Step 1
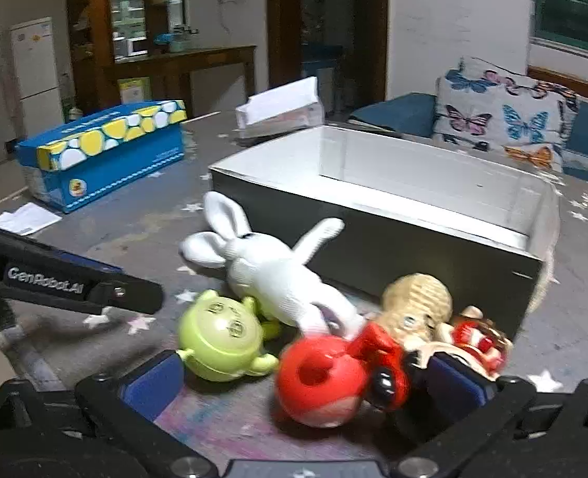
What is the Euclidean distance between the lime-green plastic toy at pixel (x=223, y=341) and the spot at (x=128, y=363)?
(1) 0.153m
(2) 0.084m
(2) 0.084m
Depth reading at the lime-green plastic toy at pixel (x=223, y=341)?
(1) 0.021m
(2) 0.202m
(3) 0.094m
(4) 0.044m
(2) 0.202m
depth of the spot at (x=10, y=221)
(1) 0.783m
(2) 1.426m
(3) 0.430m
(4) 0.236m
(3) 0.430m
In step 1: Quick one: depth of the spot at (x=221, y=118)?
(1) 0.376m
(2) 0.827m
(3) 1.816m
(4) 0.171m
(2) 0.827m
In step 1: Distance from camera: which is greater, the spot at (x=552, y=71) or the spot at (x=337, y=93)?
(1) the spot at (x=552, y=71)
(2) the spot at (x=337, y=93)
(2) the spot at (x=337, y=93)
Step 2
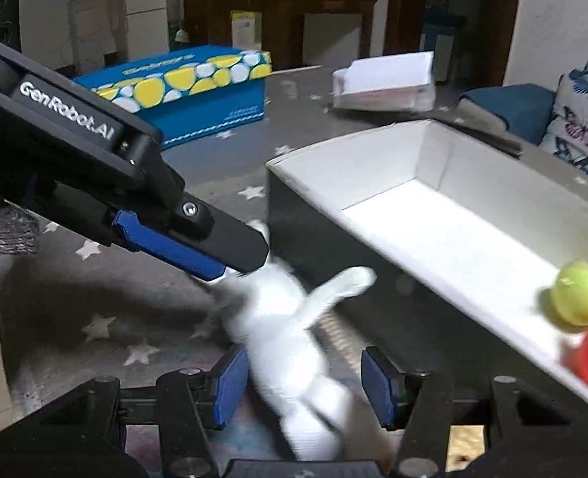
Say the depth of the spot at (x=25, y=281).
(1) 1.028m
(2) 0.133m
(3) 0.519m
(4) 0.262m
(4) 0.262m
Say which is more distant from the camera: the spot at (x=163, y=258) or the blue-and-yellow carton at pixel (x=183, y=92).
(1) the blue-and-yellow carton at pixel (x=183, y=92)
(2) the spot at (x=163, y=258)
(1) the blue-and-yellow carton at pixel (x=183, y=92)
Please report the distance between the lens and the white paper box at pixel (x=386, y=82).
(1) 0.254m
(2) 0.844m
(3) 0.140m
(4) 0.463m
(4) 0.463m
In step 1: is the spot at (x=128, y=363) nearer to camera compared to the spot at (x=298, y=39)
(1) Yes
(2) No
(1) Yes
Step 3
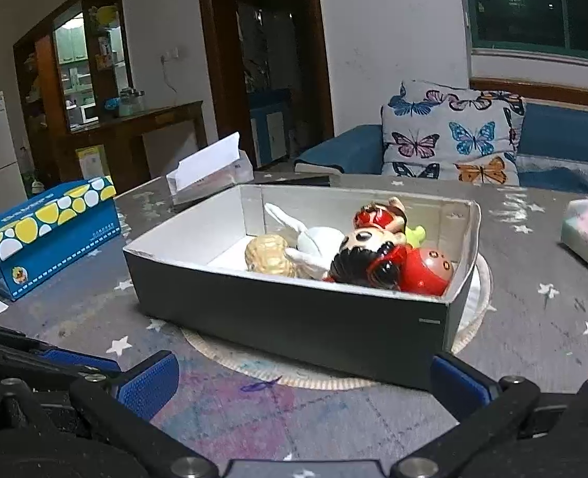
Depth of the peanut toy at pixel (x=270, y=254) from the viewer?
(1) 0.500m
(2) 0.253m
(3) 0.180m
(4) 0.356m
(4) 0.356m
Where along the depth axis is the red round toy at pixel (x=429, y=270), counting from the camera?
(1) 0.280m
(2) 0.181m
(1) 0.280m
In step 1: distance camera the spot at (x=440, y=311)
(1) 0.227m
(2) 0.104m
(1) 0.227m
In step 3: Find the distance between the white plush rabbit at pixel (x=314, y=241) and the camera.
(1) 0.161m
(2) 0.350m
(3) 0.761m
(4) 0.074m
(2) 0.350m
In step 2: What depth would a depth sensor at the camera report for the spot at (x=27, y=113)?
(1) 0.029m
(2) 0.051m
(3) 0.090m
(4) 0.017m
(3) 0.090m
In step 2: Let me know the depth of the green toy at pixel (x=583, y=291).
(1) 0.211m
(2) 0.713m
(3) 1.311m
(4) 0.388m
(1) 0.211m
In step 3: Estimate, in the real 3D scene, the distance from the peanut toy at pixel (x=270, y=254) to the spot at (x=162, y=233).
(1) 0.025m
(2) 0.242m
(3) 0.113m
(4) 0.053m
(3) 0.113m
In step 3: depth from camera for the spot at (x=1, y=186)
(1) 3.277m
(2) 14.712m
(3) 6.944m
(1) 3.277m
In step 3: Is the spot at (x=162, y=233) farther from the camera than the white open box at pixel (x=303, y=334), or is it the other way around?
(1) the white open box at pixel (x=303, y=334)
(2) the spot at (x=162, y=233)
(2) the spot at (x=162, y=233)
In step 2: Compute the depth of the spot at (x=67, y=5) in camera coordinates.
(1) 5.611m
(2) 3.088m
(2) 3.088m
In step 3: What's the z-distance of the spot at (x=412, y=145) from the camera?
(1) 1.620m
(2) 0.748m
(1) 1.620m
